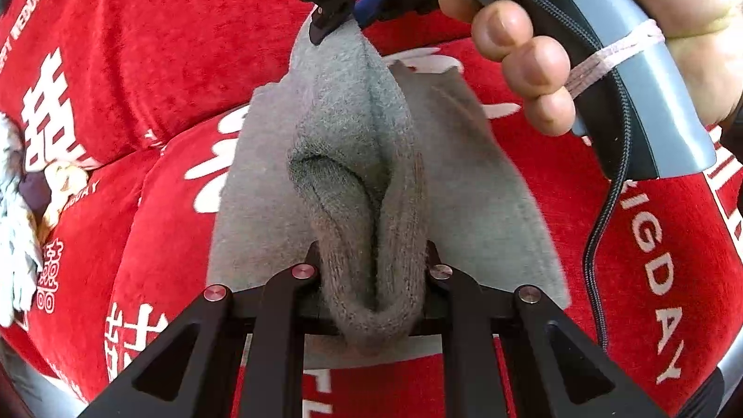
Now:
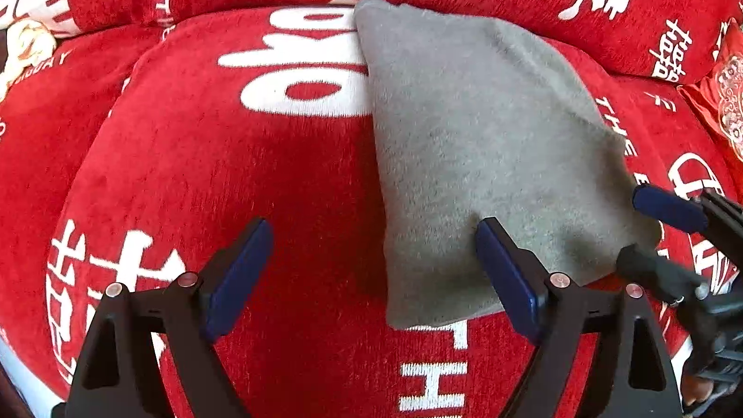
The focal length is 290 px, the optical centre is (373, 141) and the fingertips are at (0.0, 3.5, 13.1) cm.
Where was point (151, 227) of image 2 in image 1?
[152, 300]
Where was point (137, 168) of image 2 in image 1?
[145, 263]
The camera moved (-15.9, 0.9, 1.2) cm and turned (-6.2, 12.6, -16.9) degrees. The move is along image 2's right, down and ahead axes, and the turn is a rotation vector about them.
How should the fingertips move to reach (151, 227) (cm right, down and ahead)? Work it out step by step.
Same point in image 1: (152, 300)
Lens distortion: too large to triangulate
Estimated depth ≈ 14.6 cm
Right of the camera ≈ -14.9 cm
Down from the camera ≈ 5.8 cm
Offset = (right, down, depth) - fingertips = (-14.9, 5.8, 14.6) - (0.0, 3.5, 13.1) = (-14.9, 2.3, 1.5) cm
If I closed now, would that point be between the fingertips? no
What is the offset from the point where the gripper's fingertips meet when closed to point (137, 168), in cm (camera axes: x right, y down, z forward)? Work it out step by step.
Same point in image 1: (145, 263)
Lens distortion: too large to triangulate
Estimated depth ≈ 17.1 cm
Right of the camera ≈ -18.5 cm
Down from the camera ≈ 2.1 cm
Offset = (right, down, depth) - fingertips = (-18.5, 2.1, 17.1) - (0.0, 3.5, 13.1) = (-18.5, -1.4, 4.0) cm
If I closed now, would that point be between the fingertips? no
